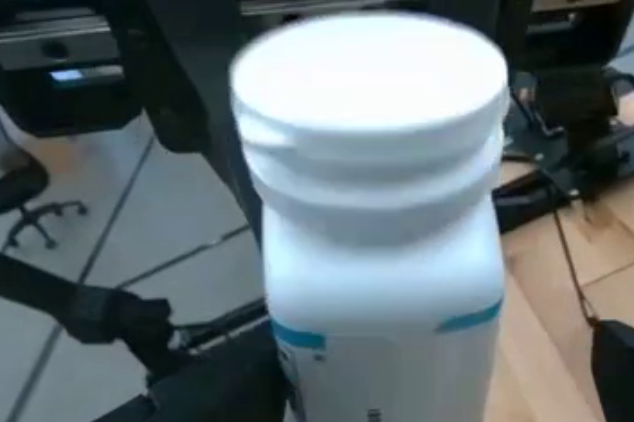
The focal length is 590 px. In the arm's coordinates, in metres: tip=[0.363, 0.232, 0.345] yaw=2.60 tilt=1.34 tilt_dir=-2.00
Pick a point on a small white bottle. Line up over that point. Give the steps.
Small white bottle: pixel (368, 91)
Spot straight below the gripper: (451, 344)
Gap right in the image ≈ 0.009 m (as if seen from straight overhead; perspective puts the point's pixel left of the landing spot)
Gap up in the image ≈ -0.009 m (as if seen from straight overhead; perspective puts the point's pixel above the landing spot)
Image right, in the arm's axes = (cos(yaw), sin(yaw)) = (cos(2.60), sin(2.60)) = (-0.857, 0.516)
Image up, in the arm's axes = (-sin(yaw), cos(yaw)) = (-0.516, -0.857)
Move = gap right × image right + gap up × image up = 0.009 × (-0.857, 0.516) + (-0.009) × (-0.516, -0.857) = (-0.003, 0.012) m
Goal = tip + move = (0.363, 0.232) + (-0.003, 0.012) = (0.360, 0.244) m
Length of the move = √((-0.003)² + 0.012²) = 0.012 m
Lined up before the move (within 0.02 m)? 0.012 < 0.02, so yes
